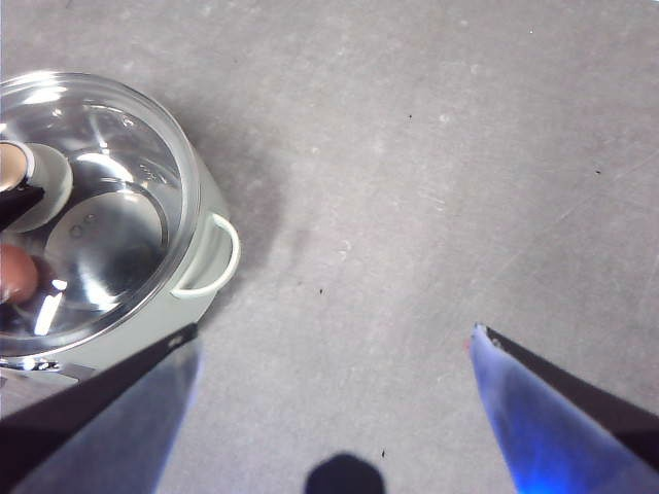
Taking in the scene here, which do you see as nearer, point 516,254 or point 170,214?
point 170,214

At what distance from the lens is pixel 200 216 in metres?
0.363

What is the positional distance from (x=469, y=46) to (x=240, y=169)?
12.79 inches

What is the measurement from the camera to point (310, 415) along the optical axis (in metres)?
0.443

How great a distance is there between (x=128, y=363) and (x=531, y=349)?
447 millimetres

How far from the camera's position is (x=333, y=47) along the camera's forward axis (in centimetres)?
57.9

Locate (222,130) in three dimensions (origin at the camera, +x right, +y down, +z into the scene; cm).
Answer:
(-13.3, -13.3, 53.7)

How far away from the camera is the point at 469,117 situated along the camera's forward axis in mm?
551

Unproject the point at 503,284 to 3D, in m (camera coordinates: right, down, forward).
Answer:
(0.173, 0.041, 0.487)

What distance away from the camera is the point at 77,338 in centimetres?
32.8

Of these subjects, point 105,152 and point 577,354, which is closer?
point 105,152

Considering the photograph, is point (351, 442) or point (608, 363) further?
point (608, 363)

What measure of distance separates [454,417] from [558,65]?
0.441 meters

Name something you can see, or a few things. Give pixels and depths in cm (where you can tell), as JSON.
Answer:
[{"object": "glass lid", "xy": [114, 206]}, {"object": "egg", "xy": [15, 274], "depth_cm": 39.6}]

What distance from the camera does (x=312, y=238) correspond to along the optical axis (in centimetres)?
50.0

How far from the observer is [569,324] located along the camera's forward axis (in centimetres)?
47.6

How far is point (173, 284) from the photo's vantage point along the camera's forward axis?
35.2 cm

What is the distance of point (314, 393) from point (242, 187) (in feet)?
0.766
